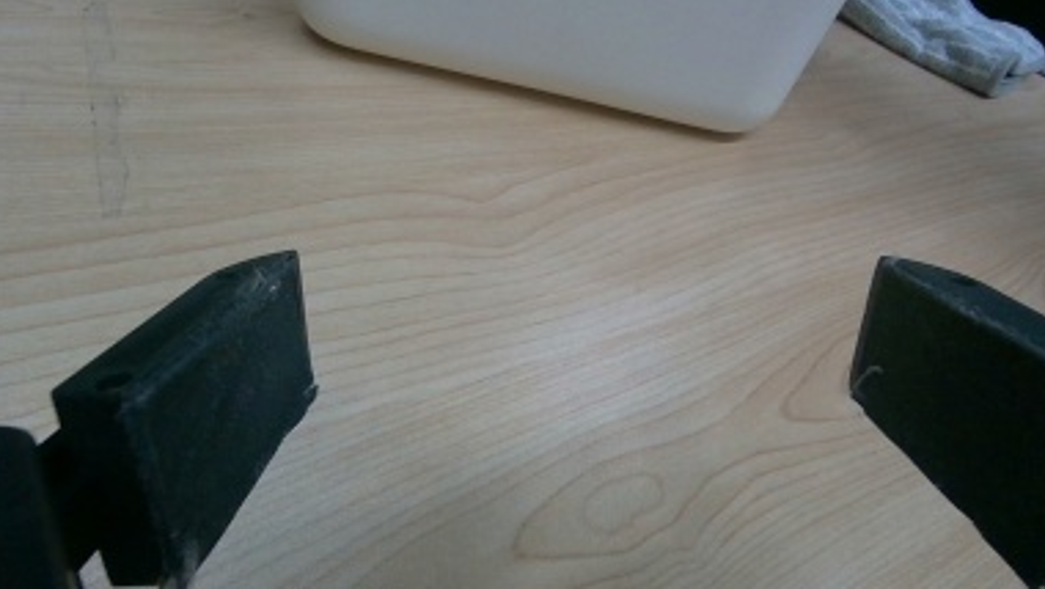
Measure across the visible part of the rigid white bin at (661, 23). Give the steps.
Physical span ≈ 22.7 cm
Edge pixels: (314, 30), (826, 30)
Span in the image = 826 - 314 = 512 px
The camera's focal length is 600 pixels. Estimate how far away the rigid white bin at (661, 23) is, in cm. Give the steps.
Distance = focal length * physical span / span in the image = 600 * 22.7 / 512 = 26.6 cm
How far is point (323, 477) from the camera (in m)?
0.140
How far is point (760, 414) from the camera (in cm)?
18.2
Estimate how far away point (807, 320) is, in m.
0.217
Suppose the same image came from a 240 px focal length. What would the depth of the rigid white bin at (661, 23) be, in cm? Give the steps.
Distance = focal length * physical span / span in the image = 240 * 22.7 / 512 = 10.6 cm
